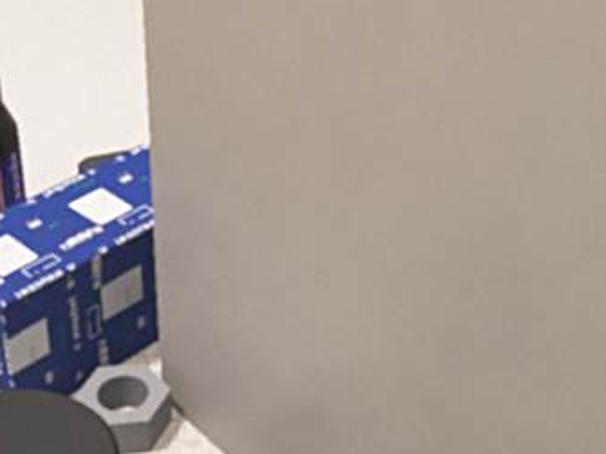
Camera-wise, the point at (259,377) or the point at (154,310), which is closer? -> point at (259,377)
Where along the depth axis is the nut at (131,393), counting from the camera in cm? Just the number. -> 57.7
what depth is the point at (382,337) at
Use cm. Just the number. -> 42.6
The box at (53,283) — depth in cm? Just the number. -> 54.4
